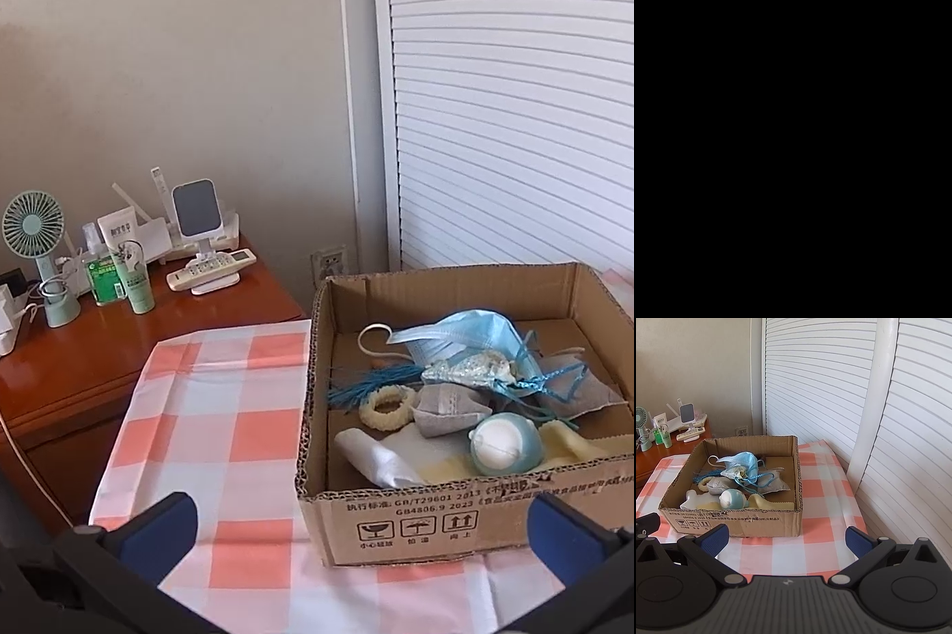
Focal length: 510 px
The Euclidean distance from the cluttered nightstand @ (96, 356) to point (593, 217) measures 67.9 centimeters.
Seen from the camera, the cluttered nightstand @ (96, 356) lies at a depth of 64.9 centimeters.
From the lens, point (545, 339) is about 44.7 centimeters away.
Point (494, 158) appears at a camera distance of 72.6 centimeters.
